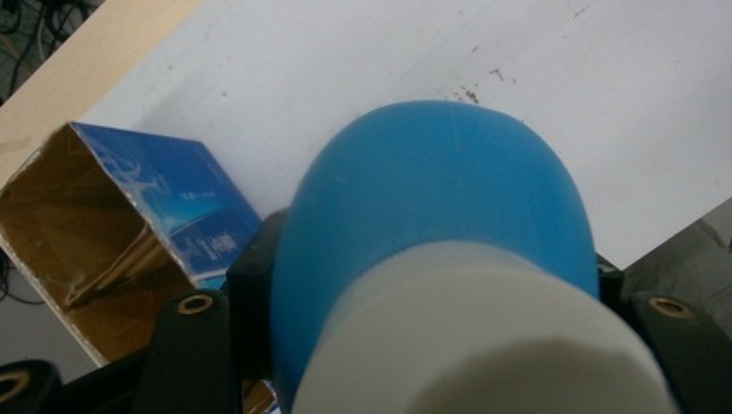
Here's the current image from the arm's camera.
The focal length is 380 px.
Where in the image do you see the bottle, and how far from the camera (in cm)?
(432, 225), 7.9 cm
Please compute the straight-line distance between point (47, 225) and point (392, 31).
36.1 cm
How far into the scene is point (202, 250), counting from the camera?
28.5 cm
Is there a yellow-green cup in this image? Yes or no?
no
